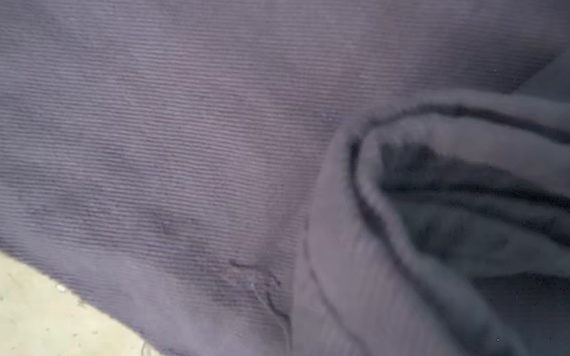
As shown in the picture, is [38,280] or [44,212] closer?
[44,212]

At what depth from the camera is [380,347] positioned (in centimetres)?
8.4

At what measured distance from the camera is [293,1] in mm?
102

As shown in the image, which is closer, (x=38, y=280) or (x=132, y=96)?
(x=132, y=96)

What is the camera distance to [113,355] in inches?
5.85

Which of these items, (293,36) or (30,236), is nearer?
(293,36)

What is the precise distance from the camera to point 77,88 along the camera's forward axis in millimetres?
109

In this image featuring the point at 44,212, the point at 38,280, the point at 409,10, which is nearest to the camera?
the point at 409,10

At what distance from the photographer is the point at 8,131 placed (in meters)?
0.118

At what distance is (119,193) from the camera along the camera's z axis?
11.4 cm

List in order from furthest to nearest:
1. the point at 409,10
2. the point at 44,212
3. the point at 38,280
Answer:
the point at 38,280, the point at 44,212, the point at 409,10

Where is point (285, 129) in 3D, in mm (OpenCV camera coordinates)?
(1, -13, 108)

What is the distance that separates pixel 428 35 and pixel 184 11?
0.224ft

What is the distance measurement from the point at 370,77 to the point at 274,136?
31 millimetres

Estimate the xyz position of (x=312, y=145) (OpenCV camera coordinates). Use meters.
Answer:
(0.008, -0.009, 0.107)

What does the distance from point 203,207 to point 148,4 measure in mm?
54

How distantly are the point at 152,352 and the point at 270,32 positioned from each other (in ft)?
0.360

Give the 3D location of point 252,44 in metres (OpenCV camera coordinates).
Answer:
(-0.009, -0.035, 0.105)

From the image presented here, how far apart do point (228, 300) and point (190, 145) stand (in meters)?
0.042

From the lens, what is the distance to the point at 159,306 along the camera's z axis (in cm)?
12.3

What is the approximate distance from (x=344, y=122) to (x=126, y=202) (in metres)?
0.065

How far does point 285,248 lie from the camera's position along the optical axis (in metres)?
0.111

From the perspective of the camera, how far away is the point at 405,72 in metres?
0.103
